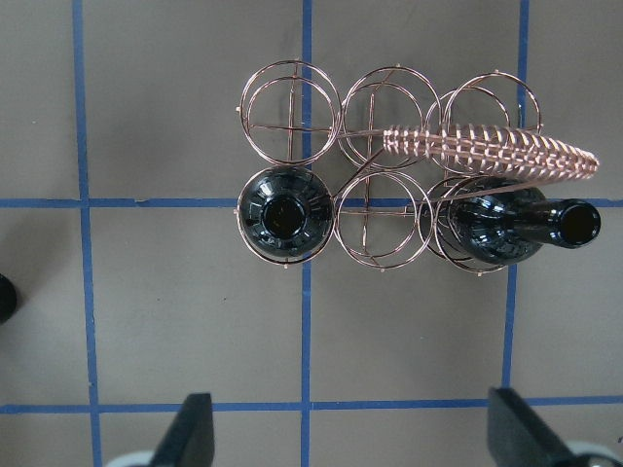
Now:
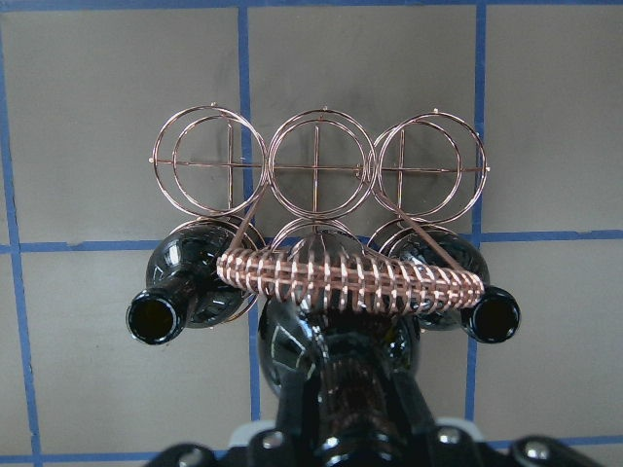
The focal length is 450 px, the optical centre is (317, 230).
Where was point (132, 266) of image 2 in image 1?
[196, 222]
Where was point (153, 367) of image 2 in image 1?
[210, 320]
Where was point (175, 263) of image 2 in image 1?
[271, 194]
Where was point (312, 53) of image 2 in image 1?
[370, 26]
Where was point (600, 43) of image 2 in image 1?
out of view
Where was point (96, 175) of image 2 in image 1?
[165, 135]
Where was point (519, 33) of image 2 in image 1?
[558, 13]
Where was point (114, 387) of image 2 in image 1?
[172, 339]
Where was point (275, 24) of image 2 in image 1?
out of view
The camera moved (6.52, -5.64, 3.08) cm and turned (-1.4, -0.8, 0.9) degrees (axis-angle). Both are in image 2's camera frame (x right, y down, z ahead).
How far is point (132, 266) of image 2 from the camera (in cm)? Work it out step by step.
In image 1: (196, 222)
Lens distortion: small
Without the rotation = (196, 222) rotated by (1.4, 0.8, -0.9) degrees = (202, 213)
Disparity in x = 202 - 132 = 70 px
Pixels from centre = 202 - 317 = -115 px
Depth = (focal length * move right - pixels from centre * move ahead) / disparity = (450 * 6.52 - (-115) * 3.08) / 70 = (2934 - (-354.2)) / 70 = 3288.2 / 70 = 47.0 cm
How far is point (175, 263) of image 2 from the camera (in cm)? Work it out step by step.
In image 1: (271, 194)
Lens distortion: small
Without the rotation = (271, 194) rotated by (1.4, 0.8, -0.9) degrees = (277, 184)
Disparity in x = 277 - 175 = 102 px
Pixels from centre = 277 - 317 = -40 px
Depth = (focal length * move right - pixels from centre * move ahead) / disparity = (450 * 6.52 - (-40) * 3.08) / 102 = (2934 - (-123.2)) / 102 = 3057.2 / 102 = 30.0 cm
